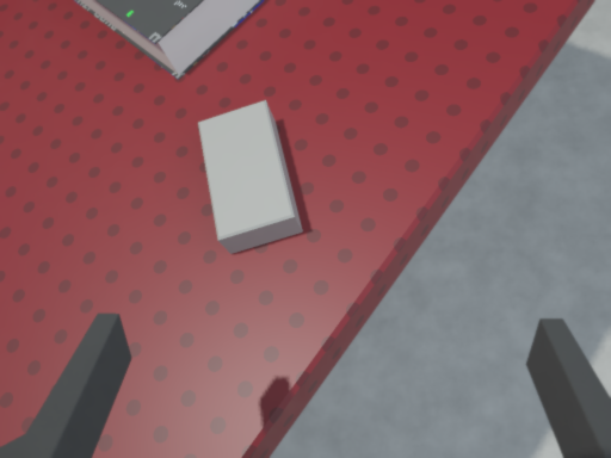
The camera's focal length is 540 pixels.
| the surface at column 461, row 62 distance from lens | 24.9 centimeters |
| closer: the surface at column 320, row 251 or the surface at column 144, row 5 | The surface at column 320, row 251 |
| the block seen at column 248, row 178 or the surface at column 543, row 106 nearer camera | The block seen at column 248, row 178 |
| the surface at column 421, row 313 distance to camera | 106.2 centimeters |
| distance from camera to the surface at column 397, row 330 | 105.8 centimeters |
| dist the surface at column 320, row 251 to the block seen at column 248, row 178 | 4.3 centimeters |
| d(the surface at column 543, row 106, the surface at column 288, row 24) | 106.6 centimeters |
